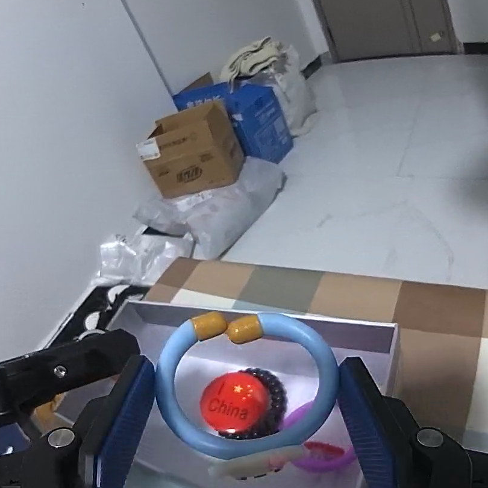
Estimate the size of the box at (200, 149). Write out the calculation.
Actual size ≈ 28.7 cm
Opposite edges: (148, 170), (234, 136)
Size in pixels = √((234 − 148)² + (170 − 136)²) = 92 px
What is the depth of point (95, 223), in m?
1.06
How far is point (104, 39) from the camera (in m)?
0.96
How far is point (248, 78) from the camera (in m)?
1.27
